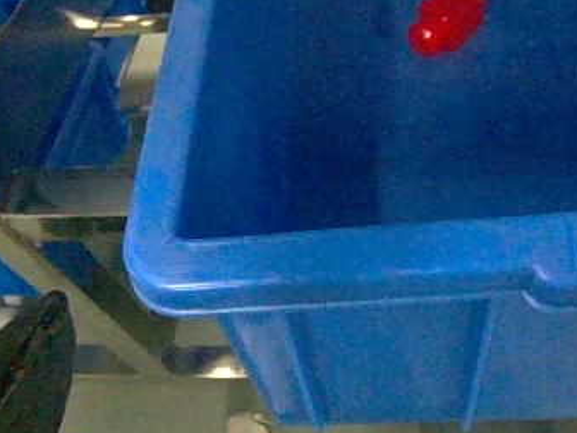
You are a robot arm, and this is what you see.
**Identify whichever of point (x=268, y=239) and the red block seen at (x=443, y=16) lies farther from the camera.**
The red block seen at (x=443, y=16)

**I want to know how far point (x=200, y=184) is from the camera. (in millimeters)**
244 mm

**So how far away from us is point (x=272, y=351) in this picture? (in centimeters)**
26.2 cm

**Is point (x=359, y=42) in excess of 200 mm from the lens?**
Yep

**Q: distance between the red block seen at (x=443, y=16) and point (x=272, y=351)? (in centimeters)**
31.6 cm

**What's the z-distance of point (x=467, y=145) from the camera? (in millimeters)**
447 mm

